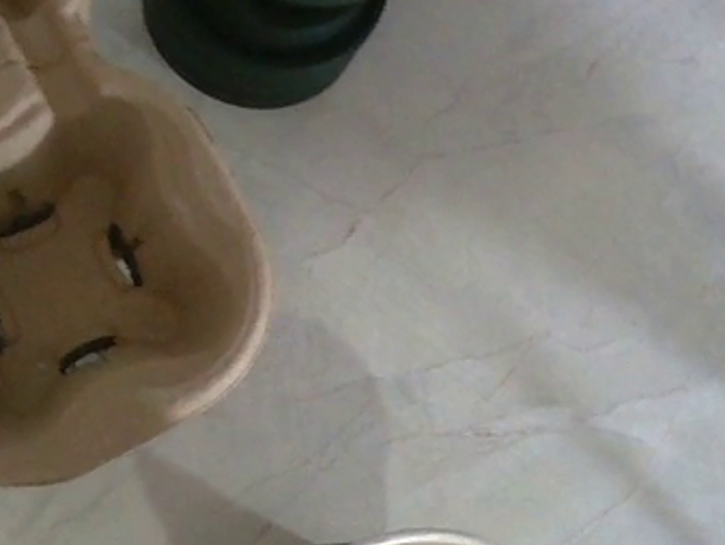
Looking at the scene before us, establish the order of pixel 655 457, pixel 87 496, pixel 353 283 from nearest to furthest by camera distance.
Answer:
pixel 87 496
pixel 353 283
pixel 655 457

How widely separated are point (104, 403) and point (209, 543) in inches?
3.71

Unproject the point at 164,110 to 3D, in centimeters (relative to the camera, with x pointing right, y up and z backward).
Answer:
(-5.6, 4.6, -23.7)

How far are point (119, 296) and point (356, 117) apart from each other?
129mm

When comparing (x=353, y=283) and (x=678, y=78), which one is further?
(x=678, y=78)

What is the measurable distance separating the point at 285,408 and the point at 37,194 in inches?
4.57

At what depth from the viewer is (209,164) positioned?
237 millimetres

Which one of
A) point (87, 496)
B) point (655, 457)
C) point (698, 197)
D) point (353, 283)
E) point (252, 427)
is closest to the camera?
point (87, 496)

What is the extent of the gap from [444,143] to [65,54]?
6.51 inches

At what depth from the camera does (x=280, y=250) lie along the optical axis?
31.9 cm

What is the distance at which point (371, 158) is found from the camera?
340 mm

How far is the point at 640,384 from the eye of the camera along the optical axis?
0.35 metres

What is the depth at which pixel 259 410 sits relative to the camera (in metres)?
0.30

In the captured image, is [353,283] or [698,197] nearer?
[353,283]

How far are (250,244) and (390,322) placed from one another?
0.339 feet

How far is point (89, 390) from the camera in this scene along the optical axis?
0.22 metres

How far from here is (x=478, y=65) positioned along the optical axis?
367 millimetres

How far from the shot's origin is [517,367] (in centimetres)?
33.9

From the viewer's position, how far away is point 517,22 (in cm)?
37.8

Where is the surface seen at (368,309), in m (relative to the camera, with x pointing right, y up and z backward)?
(0.002, -0.014, -0.325)

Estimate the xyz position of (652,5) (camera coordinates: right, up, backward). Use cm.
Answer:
(13.1, 12.2, -40.4)

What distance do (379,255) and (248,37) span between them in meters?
0.10

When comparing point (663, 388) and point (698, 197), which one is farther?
point (698, 197)
